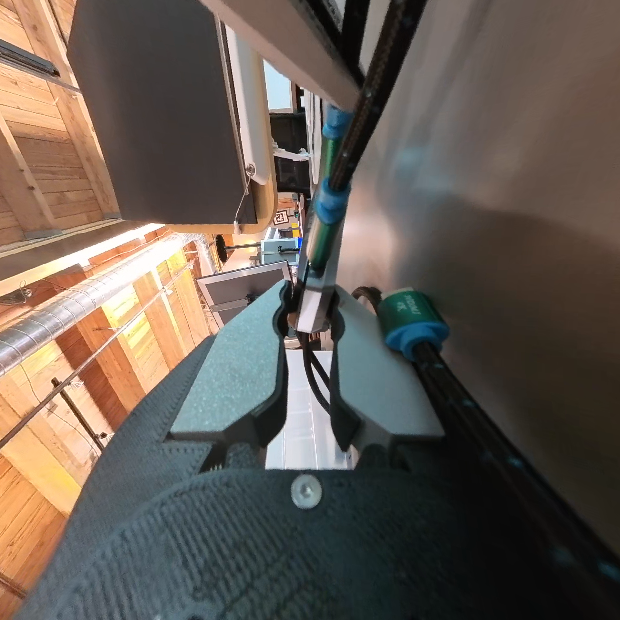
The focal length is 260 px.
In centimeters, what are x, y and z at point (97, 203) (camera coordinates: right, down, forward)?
(-290.6, -145.0, 355.5)

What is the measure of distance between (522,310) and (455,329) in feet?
0.091

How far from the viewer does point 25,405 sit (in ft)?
6.782

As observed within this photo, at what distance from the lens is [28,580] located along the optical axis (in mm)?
2336

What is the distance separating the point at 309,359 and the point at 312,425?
0.383ft

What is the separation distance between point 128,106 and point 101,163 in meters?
4.183

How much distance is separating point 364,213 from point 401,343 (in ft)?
0.411

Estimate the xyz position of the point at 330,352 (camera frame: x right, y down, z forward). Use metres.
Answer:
(0.023, 0.047, 0.290)

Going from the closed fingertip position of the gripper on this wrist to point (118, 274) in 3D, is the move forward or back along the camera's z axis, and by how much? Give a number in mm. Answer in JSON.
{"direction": "forward", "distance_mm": 2546}

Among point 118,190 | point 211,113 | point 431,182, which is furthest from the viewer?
point 118,190

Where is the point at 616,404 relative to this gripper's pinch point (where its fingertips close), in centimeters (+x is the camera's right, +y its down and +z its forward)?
(5.1, 3.1, -10.9)

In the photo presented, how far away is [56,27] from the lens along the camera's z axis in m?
2.857

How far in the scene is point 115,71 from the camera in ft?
1.205

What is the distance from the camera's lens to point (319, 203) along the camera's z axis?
8.7cm

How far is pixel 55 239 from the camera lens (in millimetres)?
2485

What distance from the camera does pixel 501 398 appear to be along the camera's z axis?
0.225 feet

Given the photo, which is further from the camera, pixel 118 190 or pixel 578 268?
pixel 118 190

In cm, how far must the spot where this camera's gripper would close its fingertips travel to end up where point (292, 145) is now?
189.0

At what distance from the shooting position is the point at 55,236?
2.583m

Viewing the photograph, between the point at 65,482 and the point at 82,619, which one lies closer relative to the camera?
the point at 82,619

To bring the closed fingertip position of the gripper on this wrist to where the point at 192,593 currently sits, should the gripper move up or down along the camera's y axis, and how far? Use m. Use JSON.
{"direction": "down", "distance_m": 0.057}

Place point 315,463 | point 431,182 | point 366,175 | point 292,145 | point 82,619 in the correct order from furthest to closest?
point 292,145 > point 315,463 > point 366,175 > point 431,182 > point 82,619

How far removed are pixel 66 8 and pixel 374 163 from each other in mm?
5898

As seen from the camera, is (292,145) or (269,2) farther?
(292,145)

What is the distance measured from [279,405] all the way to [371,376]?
0.095 ft

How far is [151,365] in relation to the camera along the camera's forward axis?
440.0cm

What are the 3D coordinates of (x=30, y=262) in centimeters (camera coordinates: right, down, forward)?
(-209.0, -35.4, 194.6)
